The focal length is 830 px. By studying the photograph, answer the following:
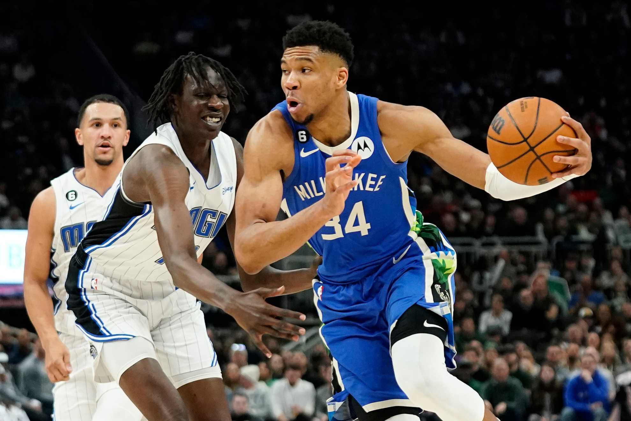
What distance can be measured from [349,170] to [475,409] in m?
1.24

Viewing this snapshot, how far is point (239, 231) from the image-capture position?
12.8 ft

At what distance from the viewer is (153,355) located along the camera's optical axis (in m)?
4.27

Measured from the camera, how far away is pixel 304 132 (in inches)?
166

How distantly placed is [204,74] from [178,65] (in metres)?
0.20

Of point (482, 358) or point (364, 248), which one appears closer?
point (364, 248)

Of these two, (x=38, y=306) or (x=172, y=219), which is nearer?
(x=172, y=219)

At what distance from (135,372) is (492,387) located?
6788 millimetres

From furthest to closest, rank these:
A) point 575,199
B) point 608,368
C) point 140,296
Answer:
point 575,199 → point 608,368 → point 140,296

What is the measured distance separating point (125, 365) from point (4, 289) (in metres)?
9.15

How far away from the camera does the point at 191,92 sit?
452 centimetres

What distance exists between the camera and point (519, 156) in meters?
3.85

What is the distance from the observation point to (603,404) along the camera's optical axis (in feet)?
32.3

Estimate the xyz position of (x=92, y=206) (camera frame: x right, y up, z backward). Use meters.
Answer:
(-1.40, 0.02, -5.23)

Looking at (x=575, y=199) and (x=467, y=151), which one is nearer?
(x=467, y=151)

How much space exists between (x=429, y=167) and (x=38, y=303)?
1175 centimetres

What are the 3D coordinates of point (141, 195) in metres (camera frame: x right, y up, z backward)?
(-0.91, 0.08, -4.37)

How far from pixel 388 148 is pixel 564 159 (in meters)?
0.88

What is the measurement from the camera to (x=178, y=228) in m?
3.96

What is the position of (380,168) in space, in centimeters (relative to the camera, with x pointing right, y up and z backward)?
(32, 21, -414)

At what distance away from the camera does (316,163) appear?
417 cm

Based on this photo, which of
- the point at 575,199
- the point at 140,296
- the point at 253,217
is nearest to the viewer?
the point at 253,217

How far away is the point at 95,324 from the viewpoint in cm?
442
